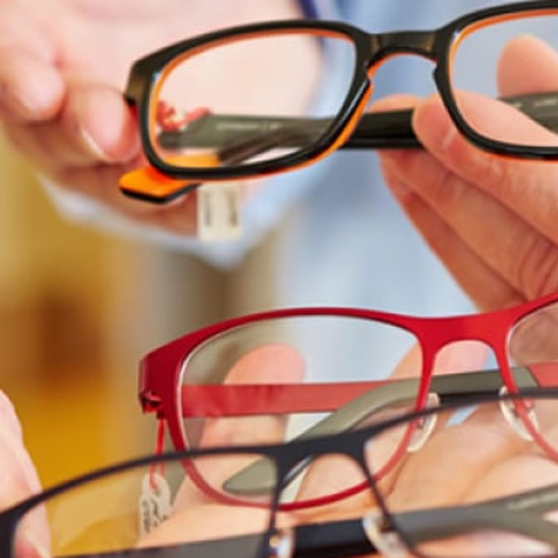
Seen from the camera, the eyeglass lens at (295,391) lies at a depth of 14 inches.
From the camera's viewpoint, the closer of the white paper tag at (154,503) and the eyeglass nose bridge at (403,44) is the white paper tag.
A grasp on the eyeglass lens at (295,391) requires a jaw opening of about 2 inches.
